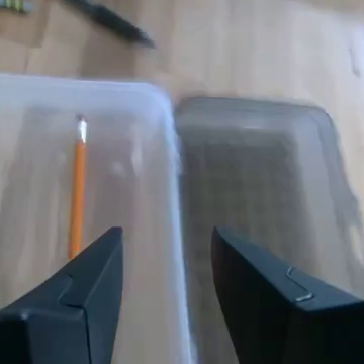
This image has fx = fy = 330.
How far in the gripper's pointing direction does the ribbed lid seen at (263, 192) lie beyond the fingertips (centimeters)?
13.8
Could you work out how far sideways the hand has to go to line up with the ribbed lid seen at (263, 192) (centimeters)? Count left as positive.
-8.8
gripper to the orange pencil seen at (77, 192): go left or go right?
left
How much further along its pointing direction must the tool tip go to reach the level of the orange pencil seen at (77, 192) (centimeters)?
10.9
